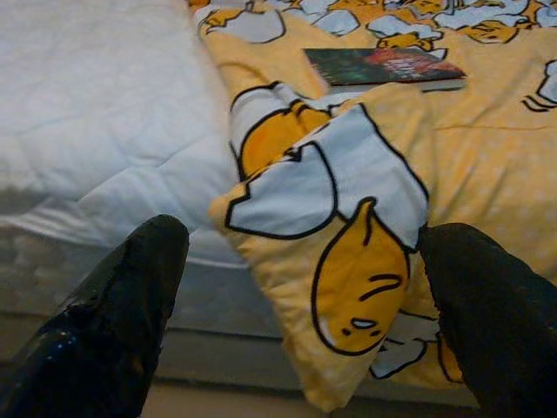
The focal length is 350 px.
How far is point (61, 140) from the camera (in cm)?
43.1
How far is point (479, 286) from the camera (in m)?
0.074
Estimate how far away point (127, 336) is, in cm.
6.6
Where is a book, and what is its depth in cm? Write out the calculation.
Pixel: (351, 70)
Edge pixels: (317, 71), (460, 69)
Apparent span = sqrt((460 - 317)^2 + (71 - 69)^2) = 143 px
True span: about 19.2 cm
Depth = focal length * true span / apparent span = 350 * 19.2 / 143 = 47.0 cm
